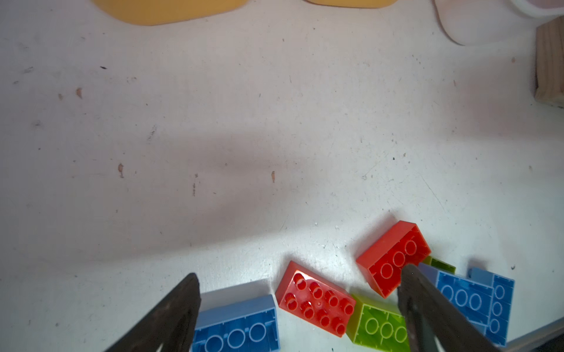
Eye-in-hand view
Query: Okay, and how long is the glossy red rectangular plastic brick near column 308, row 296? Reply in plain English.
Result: 6 cm.
